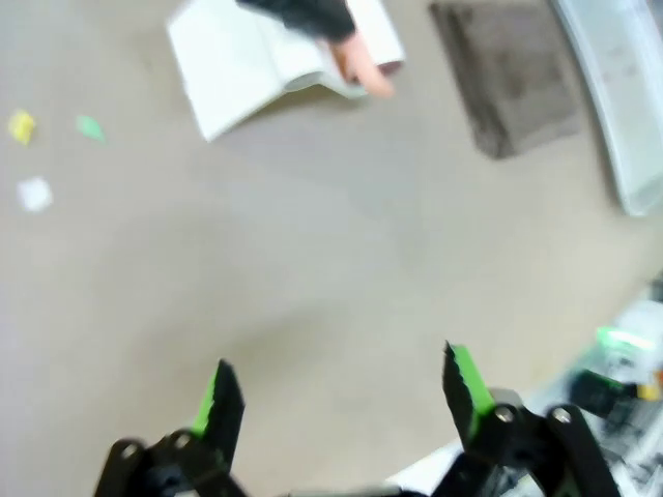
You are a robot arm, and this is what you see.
Prompt: If I drew a straight line from the point at (x=526, y=264) to the point at (x=234, y=359), how long would it be?
(1) 29.2 cm
(2) 18.8 cm
Response: (1)

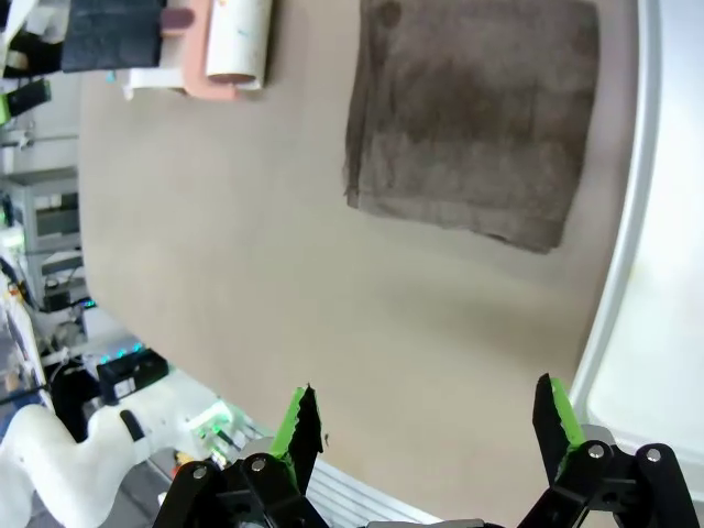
Prompt: If I drew a straight line from the point at (x=283, y=53) to the point at (x=201, y=67), how long would it be?
(1) 14.0 cm
(2) 7.1 cm
(3) 3.6 cm
(4) 27.5 cm
Response: (2)

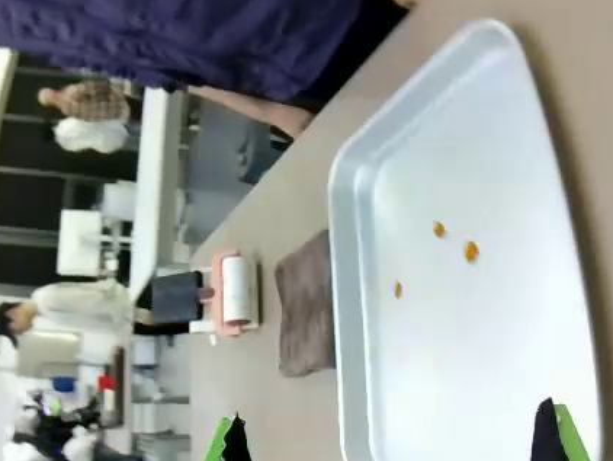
Prompt: If I drew a straight line from the point at (x=212, y=410) to the point at (x=39, y=374), how long would it be?
(1) 3171.8 cm
(2) 516.9 cm
(3) 946.4 cm
(4) 1732.6 cm
Response: (2)

